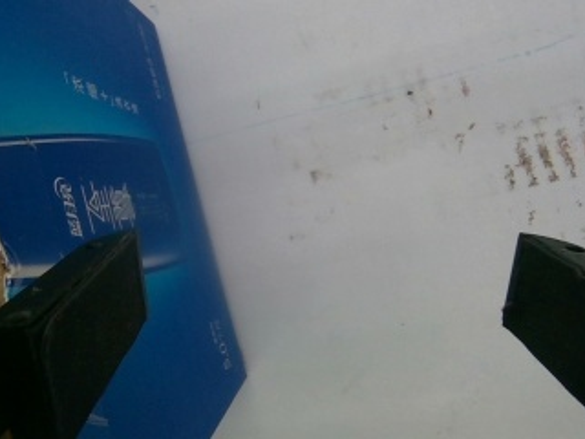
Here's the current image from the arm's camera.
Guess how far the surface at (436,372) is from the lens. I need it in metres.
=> 0.257
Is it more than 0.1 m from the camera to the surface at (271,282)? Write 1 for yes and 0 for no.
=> 1
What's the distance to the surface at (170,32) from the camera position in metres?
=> 0.262
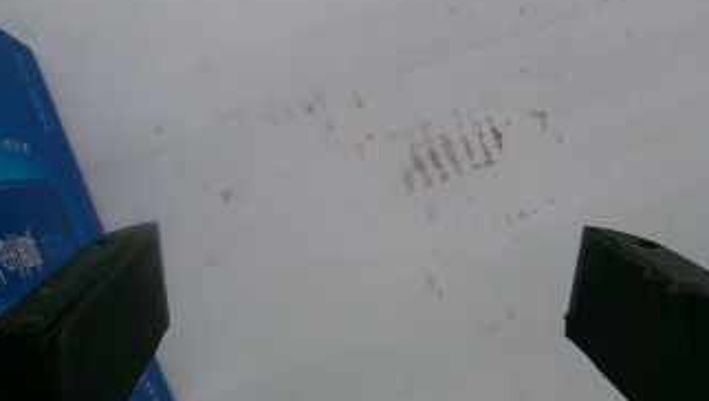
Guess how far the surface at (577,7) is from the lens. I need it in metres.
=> 0.336
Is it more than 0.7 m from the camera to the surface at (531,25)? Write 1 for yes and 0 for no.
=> 0
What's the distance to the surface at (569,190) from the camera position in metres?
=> 0.337
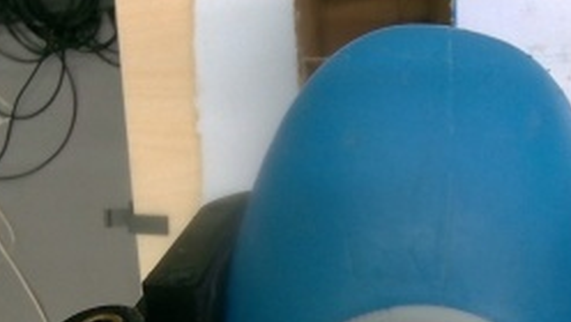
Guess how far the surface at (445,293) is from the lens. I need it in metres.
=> 0.064
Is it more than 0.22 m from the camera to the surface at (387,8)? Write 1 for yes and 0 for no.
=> 1
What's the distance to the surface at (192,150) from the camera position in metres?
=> 0.534
